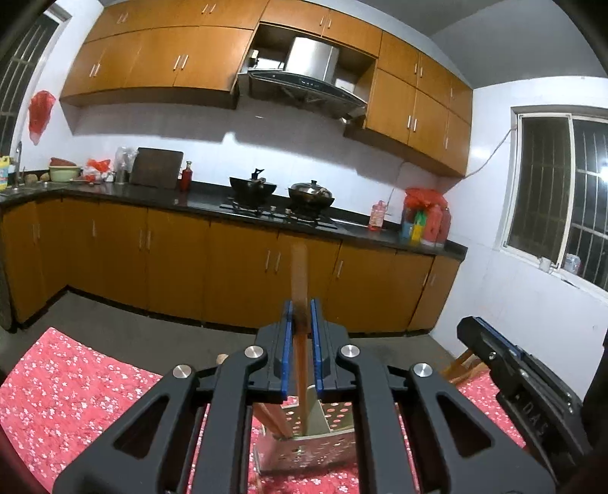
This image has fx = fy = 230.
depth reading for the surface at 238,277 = 4 ft
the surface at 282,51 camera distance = 5 ft
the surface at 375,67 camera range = 4 ft
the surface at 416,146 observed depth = 5 ft
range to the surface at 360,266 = 5 ft
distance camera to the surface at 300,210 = 5 ft
